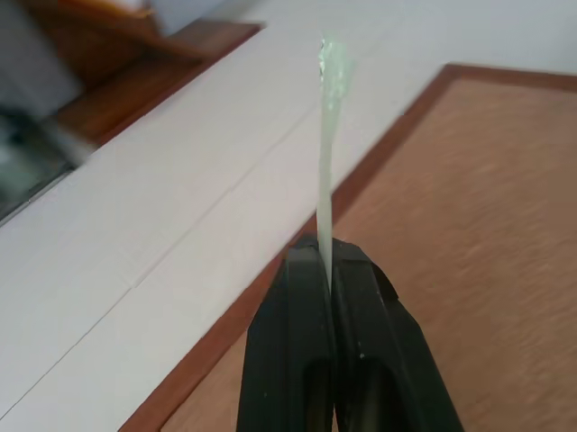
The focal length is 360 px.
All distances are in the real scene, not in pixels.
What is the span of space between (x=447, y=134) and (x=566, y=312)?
14.5 centimetres

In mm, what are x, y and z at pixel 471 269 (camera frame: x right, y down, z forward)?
(97, 27, 186)

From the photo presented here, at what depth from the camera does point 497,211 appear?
20.5 cm

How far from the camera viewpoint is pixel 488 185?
0.22m

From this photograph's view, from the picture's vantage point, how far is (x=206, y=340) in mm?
210

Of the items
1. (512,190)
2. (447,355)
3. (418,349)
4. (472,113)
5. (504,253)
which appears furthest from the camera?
(472,113)

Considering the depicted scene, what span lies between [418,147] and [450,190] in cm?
4.9

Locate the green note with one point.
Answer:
(330, 134)

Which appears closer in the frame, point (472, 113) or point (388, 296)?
point (388, 296)

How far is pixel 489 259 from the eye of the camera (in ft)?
0.61

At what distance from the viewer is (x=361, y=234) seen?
221mm

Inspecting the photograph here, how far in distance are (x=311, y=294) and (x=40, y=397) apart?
0.27m

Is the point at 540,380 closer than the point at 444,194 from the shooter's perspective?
Yes

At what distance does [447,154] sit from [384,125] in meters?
0.09

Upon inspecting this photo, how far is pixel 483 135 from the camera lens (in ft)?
0.81

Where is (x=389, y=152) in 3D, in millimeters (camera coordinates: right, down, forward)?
(74, -49, 263)

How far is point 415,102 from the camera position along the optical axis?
0.29 metres

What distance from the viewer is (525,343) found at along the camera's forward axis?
0.513ft
